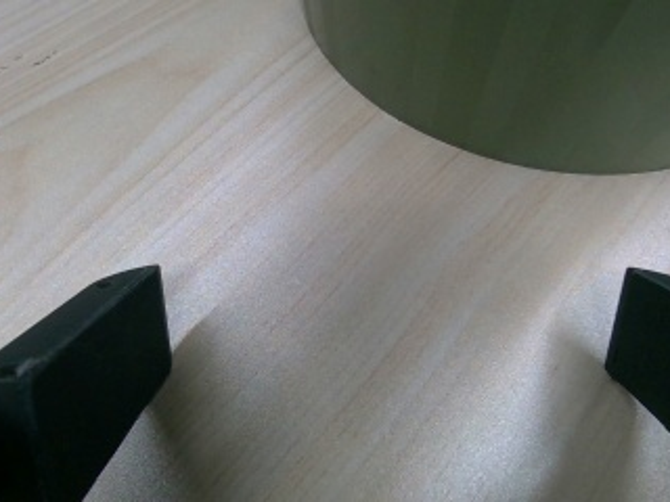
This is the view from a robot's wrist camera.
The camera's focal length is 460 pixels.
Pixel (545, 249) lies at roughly 10.9 cm from the camera.
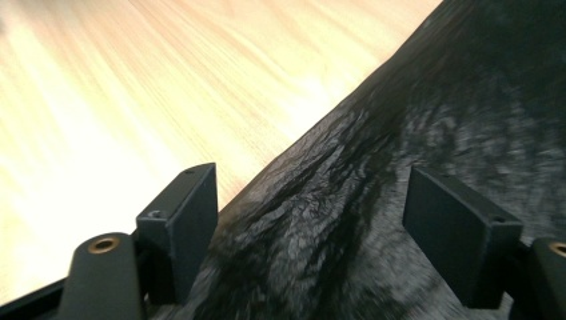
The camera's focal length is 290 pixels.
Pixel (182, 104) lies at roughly 16.2 cm from the camera.
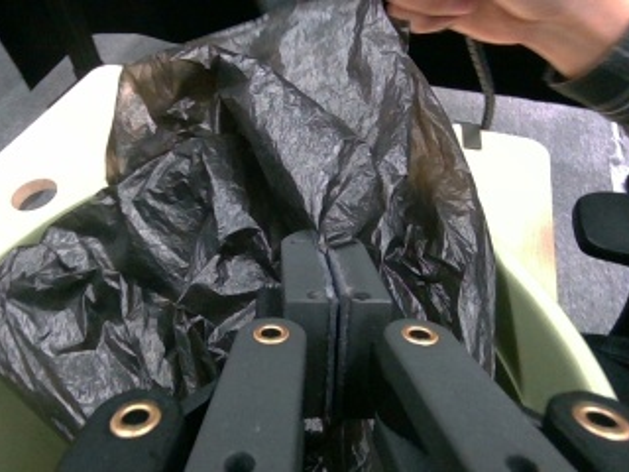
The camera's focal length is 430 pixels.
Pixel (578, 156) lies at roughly 146.5 cm from the camera.
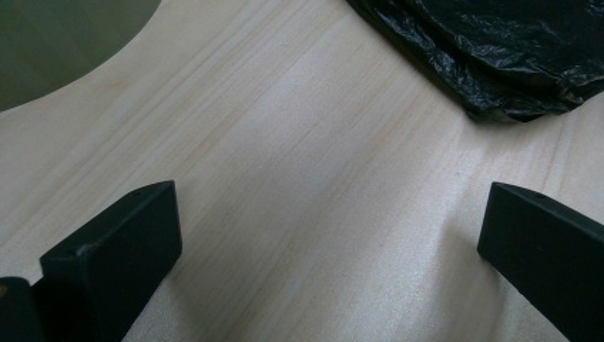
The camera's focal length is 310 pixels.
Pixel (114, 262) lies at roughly 6.1 cm from the camera.
